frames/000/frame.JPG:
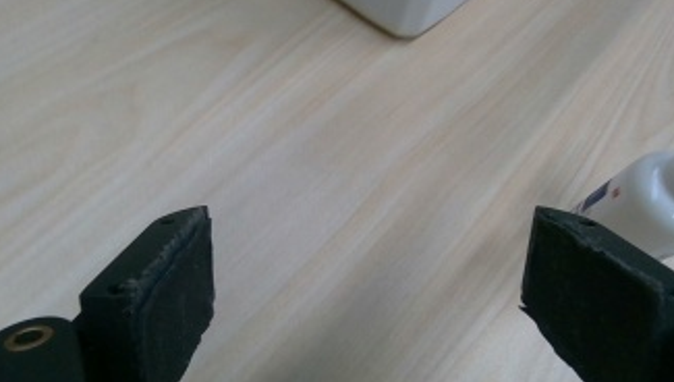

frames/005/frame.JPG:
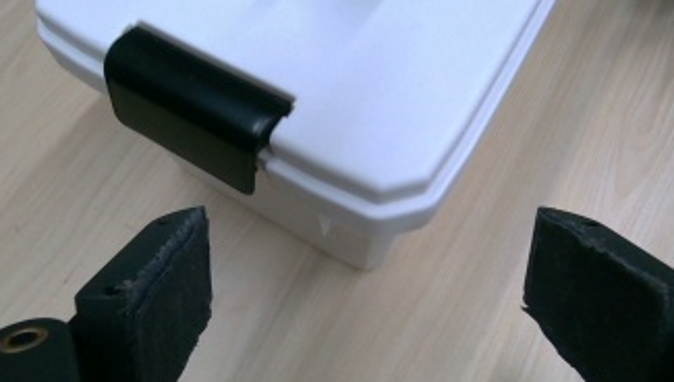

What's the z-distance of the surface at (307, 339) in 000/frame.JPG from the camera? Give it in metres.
about 0.152 m

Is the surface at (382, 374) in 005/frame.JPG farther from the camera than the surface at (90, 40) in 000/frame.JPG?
yes

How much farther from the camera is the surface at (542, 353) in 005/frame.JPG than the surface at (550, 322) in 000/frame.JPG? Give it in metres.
0.161 m

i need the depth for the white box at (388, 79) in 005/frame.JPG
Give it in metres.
about 0.151 m

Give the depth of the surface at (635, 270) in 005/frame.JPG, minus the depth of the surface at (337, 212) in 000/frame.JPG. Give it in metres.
-0.106 m

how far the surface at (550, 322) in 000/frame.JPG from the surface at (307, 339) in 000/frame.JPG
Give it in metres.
about 0.086 m

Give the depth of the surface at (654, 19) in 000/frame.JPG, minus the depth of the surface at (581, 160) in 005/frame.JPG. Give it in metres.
-0.040 m

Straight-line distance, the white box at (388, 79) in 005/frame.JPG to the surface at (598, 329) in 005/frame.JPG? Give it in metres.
about 0.100 m

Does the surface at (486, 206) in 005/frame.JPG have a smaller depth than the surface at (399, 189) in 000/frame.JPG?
no

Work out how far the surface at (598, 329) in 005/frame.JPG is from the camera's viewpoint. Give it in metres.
about 0.078 m

